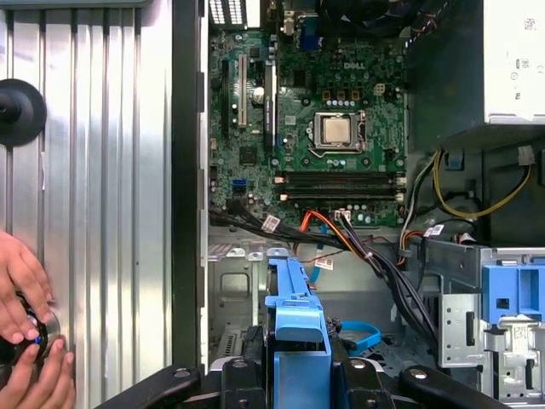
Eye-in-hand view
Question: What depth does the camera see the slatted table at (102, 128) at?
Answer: 429mm.

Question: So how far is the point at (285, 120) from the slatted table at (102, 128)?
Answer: 234mm.

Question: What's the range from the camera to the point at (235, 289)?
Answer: 429mm.

